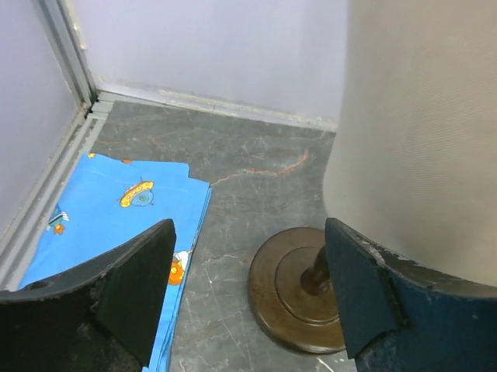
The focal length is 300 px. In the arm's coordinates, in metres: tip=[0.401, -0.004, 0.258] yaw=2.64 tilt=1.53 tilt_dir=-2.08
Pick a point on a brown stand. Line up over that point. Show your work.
Brown stand: pixel (290, 288)
Where the gripper would land: (223, 331)
Offset right in the picture ≈ 0.074 m
Offset up in the picture ≈ 0.043 m
Picture right, in the arm's axes = (cos(yaw), sin(yaw)) = (cos(2.64), sin(2.64)) = (-0.877, 0.481)
Picture up, in the arm's axes = (-sin(yaw), cos(yaw)) = (-0.481, -0.877)
Move = offset right · picture right + offset up · picture up = 0.074 · (-0.877, 0.481) + 0.043 · (-0.481, -0.877) = (-0.086, -0.002) m
Target = tip + move = (0.401, -0.004) + (-0.086, -0.002) = (0.315, -0.006) m
Distance to move = √((-0.086)² + (-0.002)²) = 0.086 m
Lined up already (within 0.02 m)? 0.086 ≥ 0.02, so no
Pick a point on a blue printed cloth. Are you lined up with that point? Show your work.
Blue printed cloth: pixel (112, 199)
Where the gripper would land: (223, 331)
Offset right in the picture ≈ -0.156 m
Offset up in the picture ≈ 0.156 m
Picture right, in the arm's axes = (cos(yaw), sin(yaw)) = (cos(2.64), sin(2.64)) = (-0.877, 0.481)
Picture up, in the arm's axes = (-sin(yaw), cos(yaw)) = (-0.481, -0.877)
Move = offset right · picture right + offset up · picture up = -0.156 · (-0.877, 0.481) + 0.156 · (-0.481, -0.877) = (0.062, -0.212) m
Target = tip + move = (0.401, -0.004) + (0.062, -0.212) = (0.463, -0.216) m
Distance to move = √(0.062² + (-0.212)²) = 0.221 m
Lined up (within 0.02 m)? 0.221 ≥ 0.02, so no
